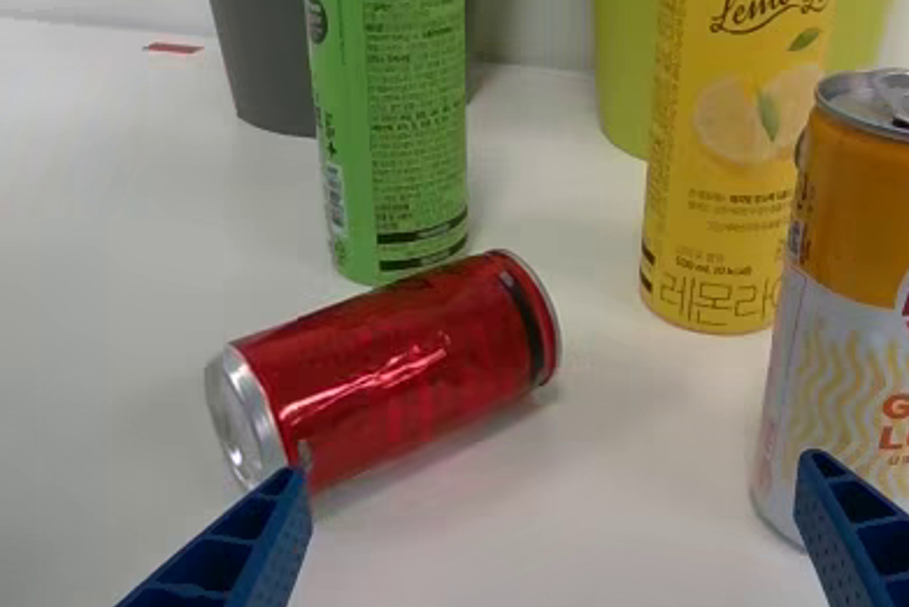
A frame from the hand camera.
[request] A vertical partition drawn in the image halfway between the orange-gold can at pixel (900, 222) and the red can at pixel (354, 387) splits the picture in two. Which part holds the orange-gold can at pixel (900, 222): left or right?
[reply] right
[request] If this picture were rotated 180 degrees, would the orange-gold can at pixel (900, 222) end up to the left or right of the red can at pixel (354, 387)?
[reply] left
